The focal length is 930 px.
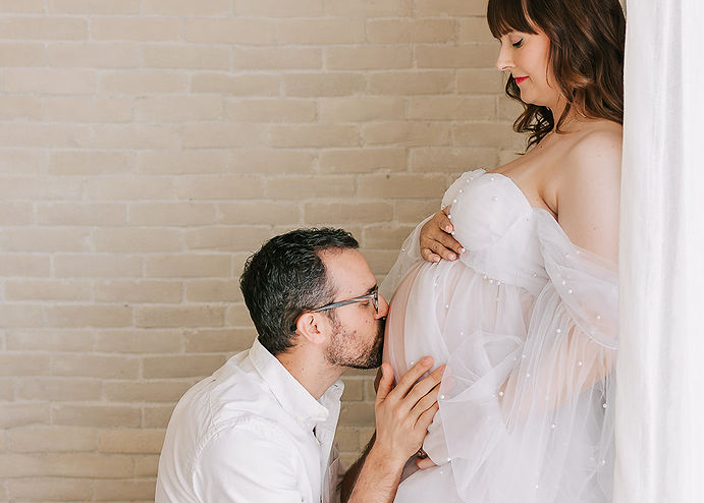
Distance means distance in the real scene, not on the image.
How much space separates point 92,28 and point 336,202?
0.93 meters

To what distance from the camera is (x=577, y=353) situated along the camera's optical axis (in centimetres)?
160

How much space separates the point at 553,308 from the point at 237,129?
61.6 inches

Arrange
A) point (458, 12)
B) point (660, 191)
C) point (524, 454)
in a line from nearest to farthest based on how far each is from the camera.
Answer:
point (660, 191) < point (524, 454) < point (458, 12)

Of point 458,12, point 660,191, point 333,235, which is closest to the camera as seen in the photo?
point 660,191

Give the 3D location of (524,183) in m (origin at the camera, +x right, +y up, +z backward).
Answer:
(0.33, 0.13, -1.77)

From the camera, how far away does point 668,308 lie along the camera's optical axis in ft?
4.27

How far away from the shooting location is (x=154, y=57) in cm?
295

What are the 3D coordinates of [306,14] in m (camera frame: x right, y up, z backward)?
(-0.14, 0.74, -2.92)

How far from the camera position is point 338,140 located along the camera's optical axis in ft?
9.69

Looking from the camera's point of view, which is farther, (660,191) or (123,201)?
(123,201)

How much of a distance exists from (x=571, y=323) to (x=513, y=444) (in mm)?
240

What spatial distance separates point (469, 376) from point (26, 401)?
183cm

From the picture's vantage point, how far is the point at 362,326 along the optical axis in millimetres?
1941

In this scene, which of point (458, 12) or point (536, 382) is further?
point (458, 12)

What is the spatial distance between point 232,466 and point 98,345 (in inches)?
54.6

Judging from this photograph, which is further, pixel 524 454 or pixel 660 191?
pixel 524 454

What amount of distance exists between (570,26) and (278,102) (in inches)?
54.1

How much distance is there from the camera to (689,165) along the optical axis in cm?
128

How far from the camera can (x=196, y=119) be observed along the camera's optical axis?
2961 mm

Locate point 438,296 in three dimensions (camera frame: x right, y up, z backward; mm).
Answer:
(172, -90, -1828)

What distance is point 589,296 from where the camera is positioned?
5.19ft

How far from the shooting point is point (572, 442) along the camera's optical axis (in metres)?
1.63
